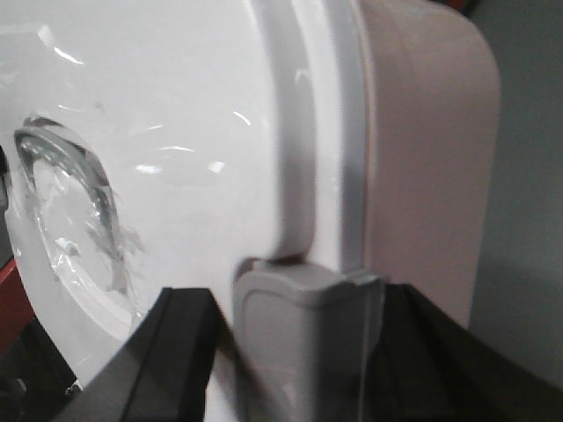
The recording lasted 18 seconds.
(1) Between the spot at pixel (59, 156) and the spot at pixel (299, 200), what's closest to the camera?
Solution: The spot at pixel (299, 200) is nearer.
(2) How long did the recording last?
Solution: 18 seconds
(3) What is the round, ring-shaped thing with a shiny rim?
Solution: It is a circular ring or recess on the face of the glossy white object.
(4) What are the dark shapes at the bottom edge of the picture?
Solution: The gripper's black fingers
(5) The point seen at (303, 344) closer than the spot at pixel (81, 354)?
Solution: yes
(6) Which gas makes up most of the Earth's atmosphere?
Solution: Nitrogen
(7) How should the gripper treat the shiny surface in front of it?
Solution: Gently, to avoid scratching it
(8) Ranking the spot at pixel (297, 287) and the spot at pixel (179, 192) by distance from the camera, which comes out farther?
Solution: My answer is the spot at pixel (179, 192).
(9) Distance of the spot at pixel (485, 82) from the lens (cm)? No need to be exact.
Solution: 13 cm, roughly.
